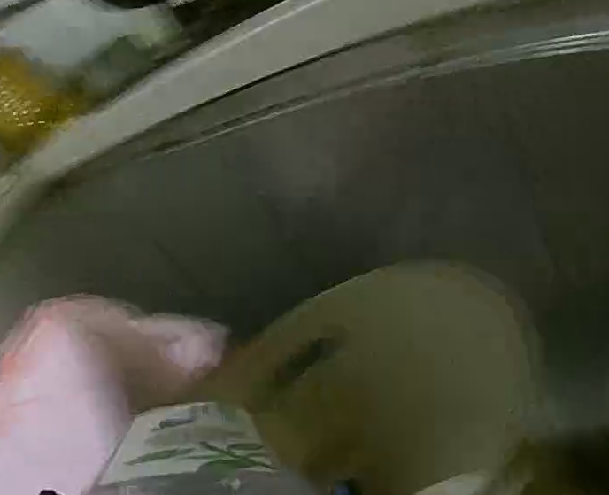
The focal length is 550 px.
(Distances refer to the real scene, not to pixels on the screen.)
Prompt: How far is it from the spot at (558, 278) over to the spot at (144, 271)?
Response: 71.9 centimetres

Prompt: If I'm looking through this camera, how far away is the spot at (144, 271)?
Response: 95.2 centimetres

Prompt: How far does the spot at (299, 192) lie from the point of view of this shot?
Response: 57.2 centimetres

Prompt: Measure how far the spot at (72, 186) and the spot at (395, 88) are from each other.
Response: 62.7 centimetres

Prompt: Please determine how far apart the spot at (163, 158) and the spot at (299, 192) are.
Response: 19.4 centimetres

Prompt: The spot at (395, 88) is less than 66 centimetres from camera, true?
Response: yep

